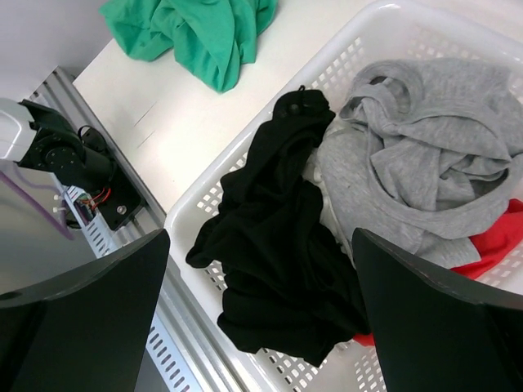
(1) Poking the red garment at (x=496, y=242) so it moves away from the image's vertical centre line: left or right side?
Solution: left
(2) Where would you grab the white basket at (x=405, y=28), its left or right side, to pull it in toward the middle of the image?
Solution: left
